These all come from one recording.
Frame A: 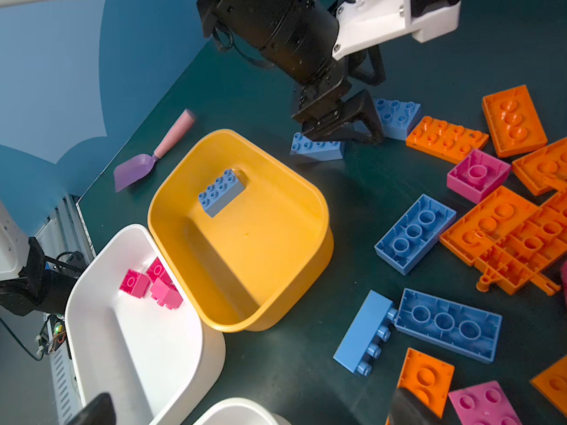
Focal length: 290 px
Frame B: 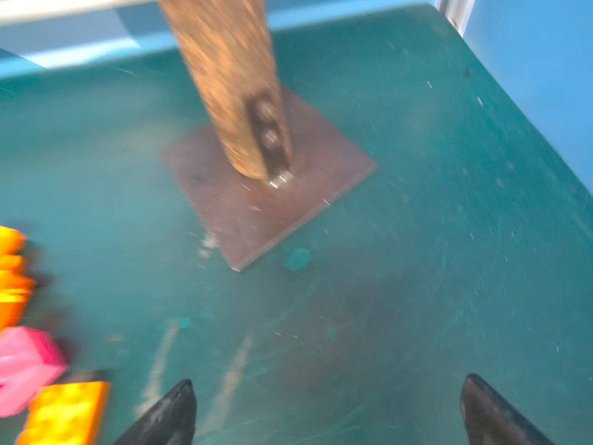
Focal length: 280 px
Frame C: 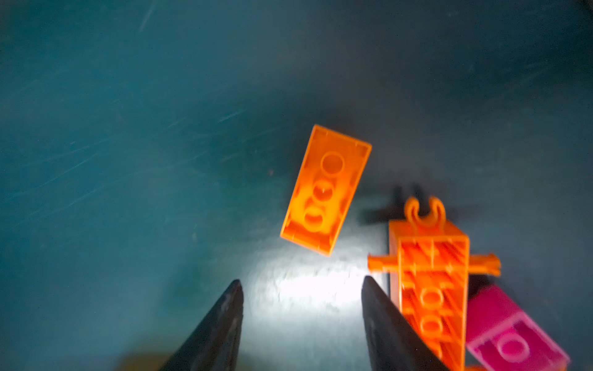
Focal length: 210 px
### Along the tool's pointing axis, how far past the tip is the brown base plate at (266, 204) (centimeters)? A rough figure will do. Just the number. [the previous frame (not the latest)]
15

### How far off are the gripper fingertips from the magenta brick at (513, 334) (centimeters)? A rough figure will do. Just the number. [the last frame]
11

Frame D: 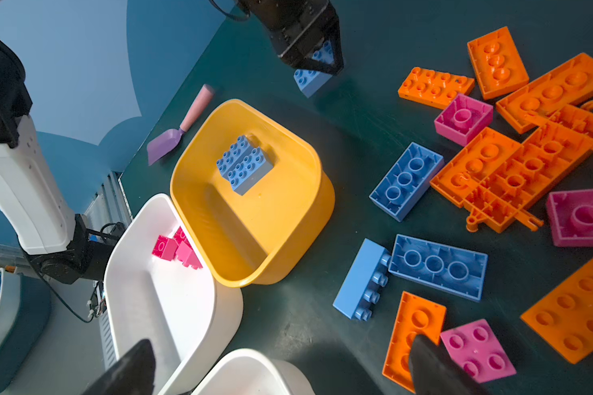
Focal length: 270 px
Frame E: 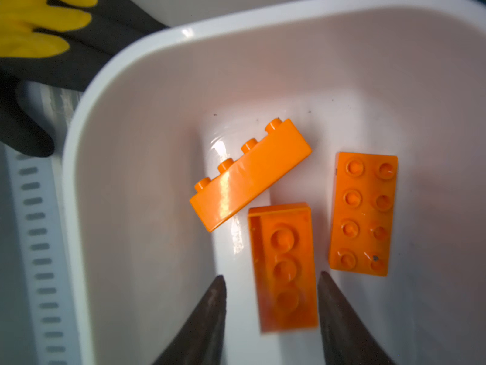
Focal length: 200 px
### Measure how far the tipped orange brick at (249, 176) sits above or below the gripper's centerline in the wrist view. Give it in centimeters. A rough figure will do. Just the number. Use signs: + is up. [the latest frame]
+4

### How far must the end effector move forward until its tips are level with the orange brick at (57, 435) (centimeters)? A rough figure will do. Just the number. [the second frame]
3

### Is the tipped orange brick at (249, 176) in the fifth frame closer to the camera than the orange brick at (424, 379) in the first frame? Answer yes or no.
Yes

